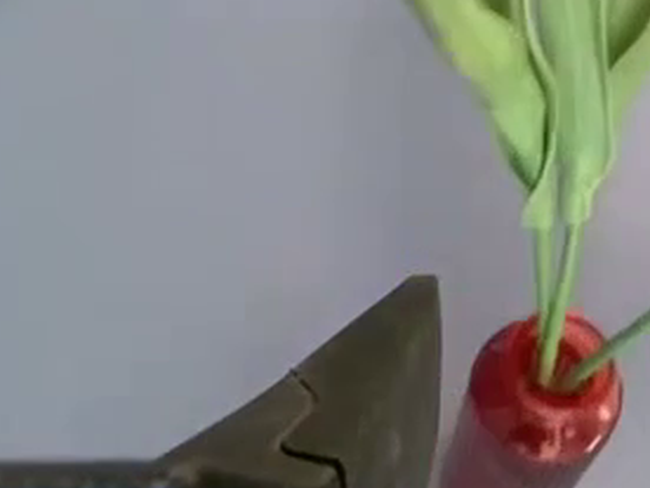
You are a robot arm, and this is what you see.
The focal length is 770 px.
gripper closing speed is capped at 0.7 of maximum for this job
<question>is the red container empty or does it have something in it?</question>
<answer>it has some green stems stuck in its opening.</answer>
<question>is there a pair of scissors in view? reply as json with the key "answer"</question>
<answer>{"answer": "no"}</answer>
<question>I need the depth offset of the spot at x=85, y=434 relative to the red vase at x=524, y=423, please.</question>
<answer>132 mm</answer>
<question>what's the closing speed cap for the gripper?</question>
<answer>0.7 of maximum</answer>
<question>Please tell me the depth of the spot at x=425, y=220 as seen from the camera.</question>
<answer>414 mm</answer>
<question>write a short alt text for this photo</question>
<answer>a dark gripper finger beside a shiny container with leafy stems in it, against a plain greyish background.</answer>
